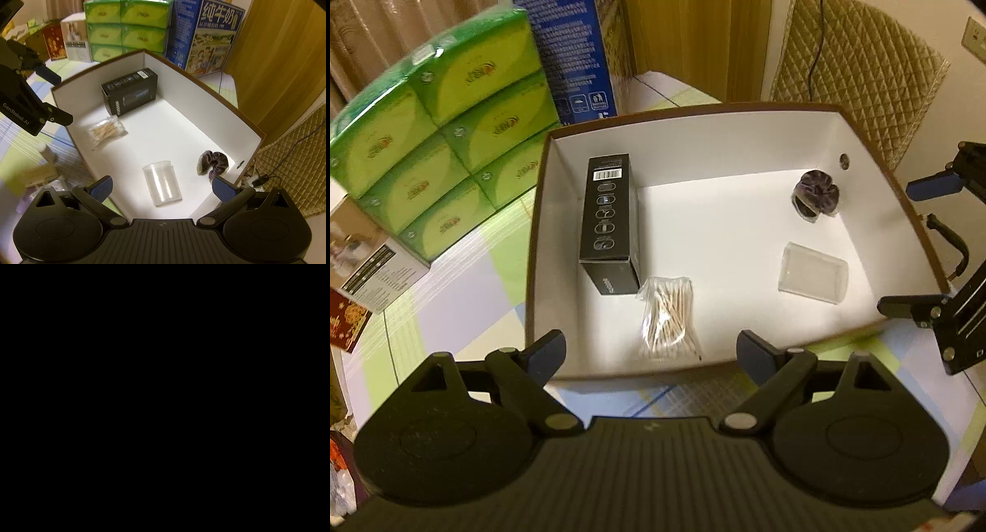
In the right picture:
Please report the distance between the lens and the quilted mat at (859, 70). Around 49.5 cm.
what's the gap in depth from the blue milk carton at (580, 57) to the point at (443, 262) It's 6.2 cm deeper.
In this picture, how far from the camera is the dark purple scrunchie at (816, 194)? It's about 31.7 cm away.
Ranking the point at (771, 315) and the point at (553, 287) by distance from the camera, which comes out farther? Looks like the point at (771, 315).
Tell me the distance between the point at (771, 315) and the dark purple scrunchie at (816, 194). The distance is about 15.4 cm.
